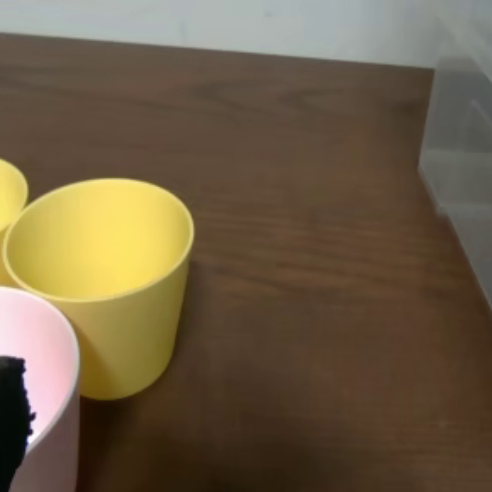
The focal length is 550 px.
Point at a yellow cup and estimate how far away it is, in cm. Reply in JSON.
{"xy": [100, 236], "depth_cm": 27.4}
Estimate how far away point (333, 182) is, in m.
0.43
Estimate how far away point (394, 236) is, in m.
0.38
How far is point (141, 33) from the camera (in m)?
0.59
